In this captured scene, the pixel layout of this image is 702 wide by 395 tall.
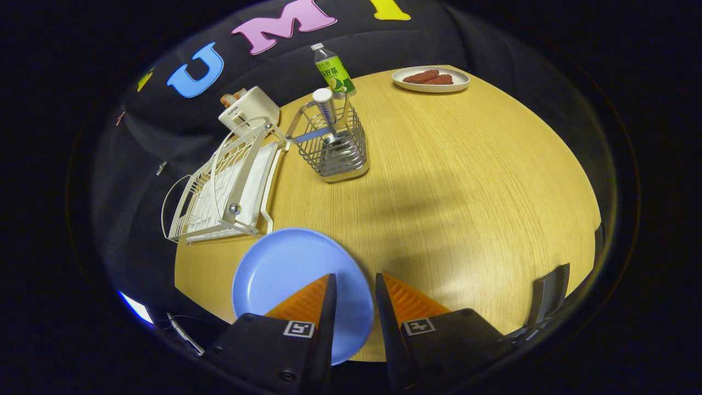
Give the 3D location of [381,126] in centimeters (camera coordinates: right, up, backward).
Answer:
(4.5, 15.3, -27.7)

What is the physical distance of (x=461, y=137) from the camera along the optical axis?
8.13 inches

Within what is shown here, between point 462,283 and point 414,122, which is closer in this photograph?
point 462,283

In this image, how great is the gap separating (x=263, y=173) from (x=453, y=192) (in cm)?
30.8

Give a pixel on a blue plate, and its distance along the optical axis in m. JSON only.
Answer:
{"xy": [286, 274], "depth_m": 0.192}

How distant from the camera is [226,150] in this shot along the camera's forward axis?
35.0cm

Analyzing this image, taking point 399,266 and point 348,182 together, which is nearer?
point 399,266

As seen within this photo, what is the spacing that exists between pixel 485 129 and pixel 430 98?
14.9 cm

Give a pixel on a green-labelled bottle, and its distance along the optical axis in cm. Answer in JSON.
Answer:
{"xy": [334, 71], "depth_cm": 31.2}

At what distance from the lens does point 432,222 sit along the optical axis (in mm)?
168

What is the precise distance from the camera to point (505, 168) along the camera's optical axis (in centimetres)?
16.0

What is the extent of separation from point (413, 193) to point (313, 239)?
0.412 ft

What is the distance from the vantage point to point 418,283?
0.143 metres

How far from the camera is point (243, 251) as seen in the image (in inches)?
9.89

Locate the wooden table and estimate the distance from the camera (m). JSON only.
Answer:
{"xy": [466, 192], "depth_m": 0.168}

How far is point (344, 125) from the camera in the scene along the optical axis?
0.526ft

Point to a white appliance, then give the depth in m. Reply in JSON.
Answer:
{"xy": [247, 107], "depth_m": 0.340}

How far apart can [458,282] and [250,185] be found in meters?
0.381

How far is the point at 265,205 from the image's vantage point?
254 mm

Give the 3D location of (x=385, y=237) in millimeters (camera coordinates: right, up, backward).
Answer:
(31, -39, -180)

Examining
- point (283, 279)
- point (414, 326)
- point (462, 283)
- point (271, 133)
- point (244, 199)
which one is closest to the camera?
point (414, 326)

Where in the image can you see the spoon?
(326, 109)

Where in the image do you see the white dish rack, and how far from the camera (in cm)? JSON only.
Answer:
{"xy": [225, 186], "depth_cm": 37.6}
